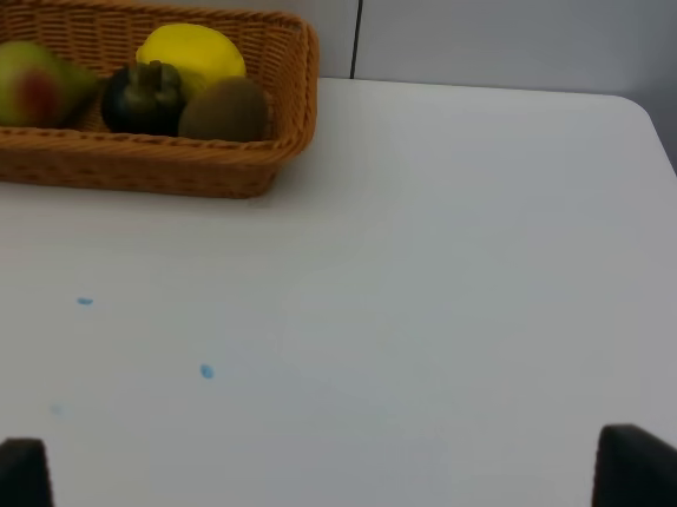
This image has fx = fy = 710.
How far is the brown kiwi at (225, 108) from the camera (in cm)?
58.9
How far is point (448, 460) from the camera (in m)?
0.43
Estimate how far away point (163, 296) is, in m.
0.52
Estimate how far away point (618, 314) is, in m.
0.52
